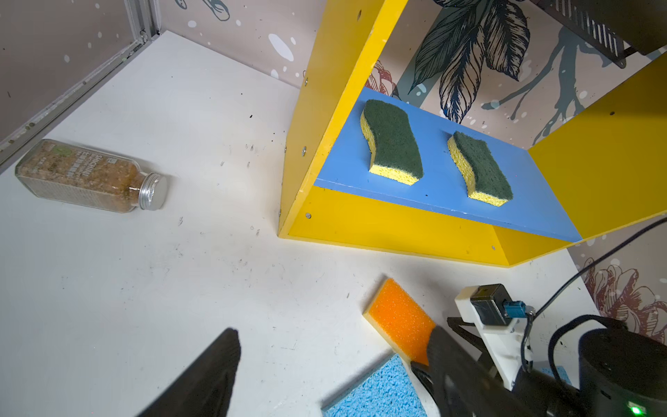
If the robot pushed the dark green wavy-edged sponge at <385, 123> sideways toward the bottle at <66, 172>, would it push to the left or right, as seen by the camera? left
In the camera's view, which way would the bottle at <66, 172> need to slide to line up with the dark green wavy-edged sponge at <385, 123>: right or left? right
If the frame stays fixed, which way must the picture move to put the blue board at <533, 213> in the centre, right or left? left
